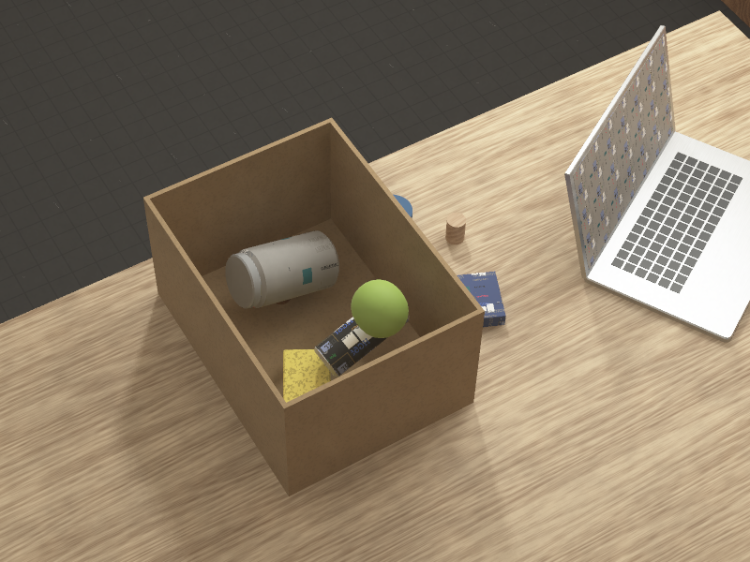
measured depth of the cylinder @ [456, 229] (feet)	7.8
front-most of the spot at pixel [378, 154], the spot at pixel [251, 193]	spot at pixel [251, 193]
camera-to-laptop @ [662, 208] distance (feet)	8.0
the spot at pixel [581, 257] distance to camera (feet)	7.7
estimated depth of the jar @ [282, 270] (feet)	7.3
the spot at pixel [233, 392] camera range (feet)	7.1
3D distance between the jar @ [282, 270] and the laptop @ [662, 208] (feet)	2.0
the spot at pixel [415, 423] distance from viewpoint (feet)	7.2
